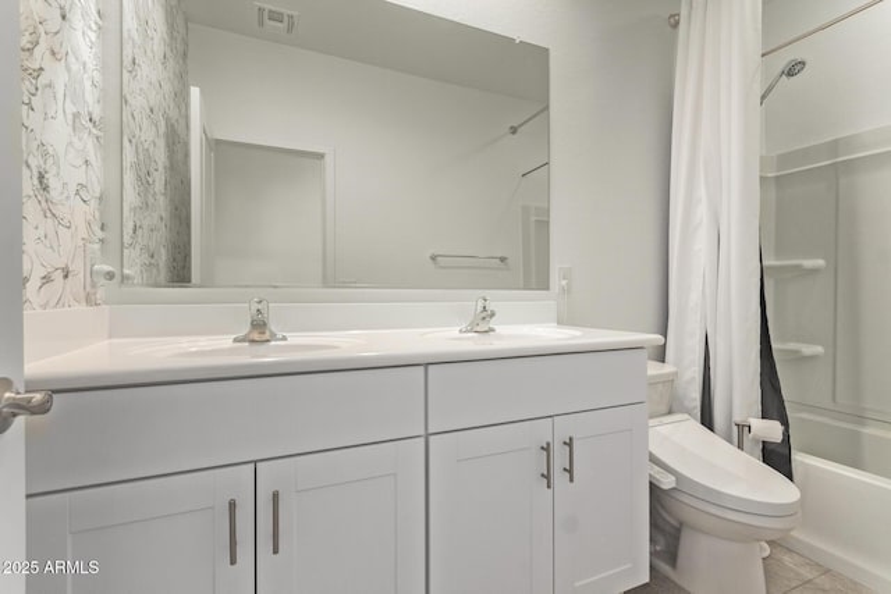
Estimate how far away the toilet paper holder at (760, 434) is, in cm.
153.0
